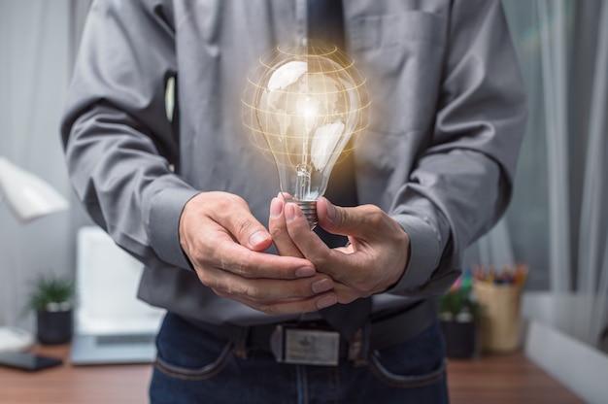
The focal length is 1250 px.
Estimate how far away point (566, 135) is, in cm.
232.6
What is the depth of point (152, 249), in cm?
139.1
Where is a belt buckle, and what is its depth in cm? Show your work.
Position in the image: (306, 346)
Opposite edges: (271, 341), (339, 351)
Apparent size = √((339 - 271)² + (351 - 341)²) = 69 px
True size ≈ 8.0 cm
Depth = focal length · true size / apparent size = 1250 · 8.0 / 69 = 144.9 cm
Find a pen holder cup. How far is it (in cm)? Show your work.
Position in the image: (499, 316)
Opposite edges: (496, 284), (502, 352)
Apparent size = √((502 - 496)² + (352 - 284)²) = 68 px
True size ≈ 12.6 cm
Depth = focal length · true size / apparent size = 1250 · 12.6 / 68 = 231.6 cm
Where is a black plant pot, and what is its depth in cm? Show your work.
Position in the image: (460, 339)
Opposite edges: (450, 320), (472, 356)
Apparent size = √((472 - 450)² + (356 - 320)²) = 42 px
True size ≈ 7.6 cm
Depth = focal length · true size / apparent size = 1250 · 7.6 / 42 = 226.2 cm
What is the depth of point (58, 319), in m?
2.295
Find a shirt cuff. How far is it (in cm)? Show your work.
Position in the image: (169, 224)
Opposite edges: (168, 262), (169, 188)
Apparent size = √((169 - 168)² + (262 - 188)²) = 74 px
True size ≈ 8.0 cm
Depth = focal length · true size / apparent size = 1250 · 8.0 / 74 = 135.1 cm
